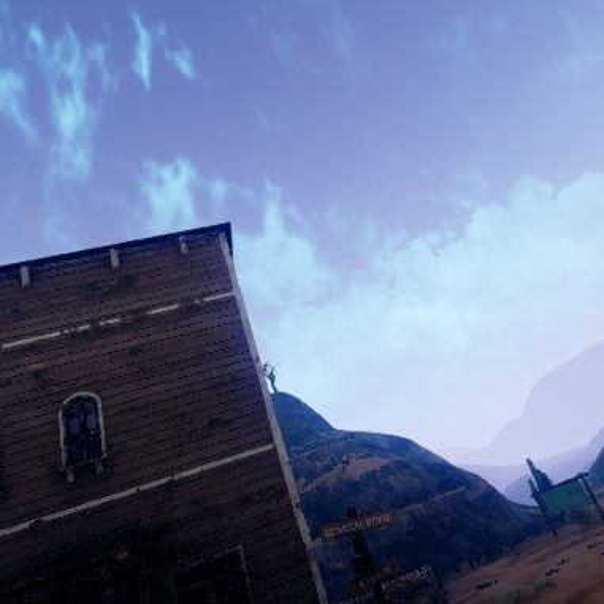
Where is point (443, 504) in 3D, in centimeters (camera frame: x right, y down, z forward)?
(818, 1152, 3023)

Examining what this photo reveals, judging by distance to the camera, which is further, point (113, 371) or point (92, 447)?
point (92, 447)

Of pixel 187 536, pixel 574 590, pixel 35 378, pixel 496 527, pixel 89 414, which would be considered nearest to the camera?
pixel 187 536

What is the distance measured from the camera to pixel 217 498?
11.1 metres

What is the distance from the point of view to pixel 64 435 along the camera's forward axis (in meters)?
11.5

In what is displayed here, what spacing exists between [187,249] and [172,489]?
19.8 ft

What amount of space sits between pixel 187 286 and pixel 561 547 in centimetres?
1920

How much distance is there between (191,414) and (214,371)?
43.2 inches

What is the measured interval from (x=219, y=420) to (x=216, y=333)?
2161 millimetres

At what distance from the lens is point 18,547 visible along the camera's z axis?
10.5m

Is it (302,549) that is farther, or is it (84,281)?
(84,281)

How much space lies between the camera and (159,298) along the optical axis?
1323 centimetres

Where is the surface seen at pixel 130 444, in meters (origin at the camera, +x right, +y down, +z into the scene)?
(-3.66, 2.99, 11.51)

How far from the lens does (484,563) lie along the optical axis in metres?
25.7

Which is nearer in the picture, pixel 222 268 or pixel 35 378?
pixel 35 378

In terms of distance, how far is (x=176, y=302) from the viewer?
1321 centimetres

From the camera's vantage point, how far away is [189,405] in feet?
39.4

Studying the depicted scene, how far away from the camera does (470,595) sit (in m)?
19.2

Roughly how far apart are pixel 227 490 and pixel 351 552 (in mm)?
18743

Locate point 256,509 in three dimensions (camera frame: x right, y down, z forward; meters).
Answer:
(-0.93, 4.22, 11.06)

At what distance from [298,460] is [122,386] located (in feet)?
110

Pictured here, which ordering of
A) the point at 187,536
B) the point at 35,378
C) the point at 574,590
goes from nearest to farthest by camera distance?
the point at 187,536
the point at 35,378
the point at 574,590

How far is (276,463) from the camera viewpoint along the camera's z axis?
11.5 metres
